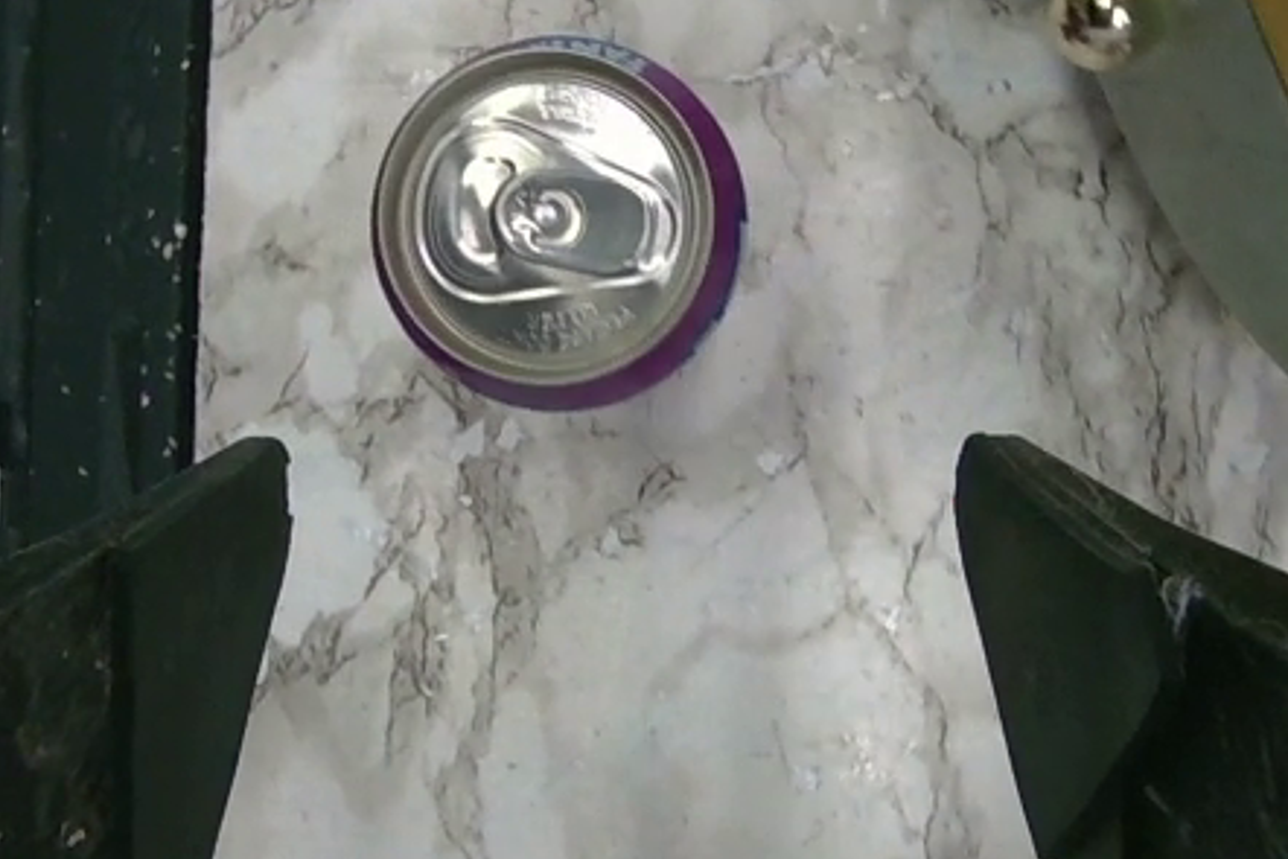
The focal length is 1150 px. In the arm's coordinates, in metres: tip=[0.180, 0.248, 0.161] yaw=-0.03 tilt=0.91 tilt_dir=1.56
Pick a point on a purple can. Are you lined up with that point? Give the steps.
Purple can: pixel (558, 196)
Going straight down, the gripper lands at: (655, 405)
Offset right in the image: about -0.012 m
Offset up in the image: about 0.039 m
Image right, in the arm's axes = (cos(yaw), sin(yaw)) = (cos(-0.03), sin(-0.03)) = (1.000, -0.030)
Image up, in the arm's axes = (-sin(yaw), cos(yaw)) = (0.030, 1.000)
Move = offset right * image right + offset up * image up = -0.012 * (1.000, -0.030) + 0.039 * (0.030, 1.000) = (-0.011, 0.039) m
Goal = tip + move = (0.180, 0.248) + (-0.011, 0.039) = (0.169, 0.287) m
Length of the move = sqrt((-0.011)^2 + 0.039^2) = 0.041 m
Lined up (within 0.02 m)? 0.041 >= 0.02, so no
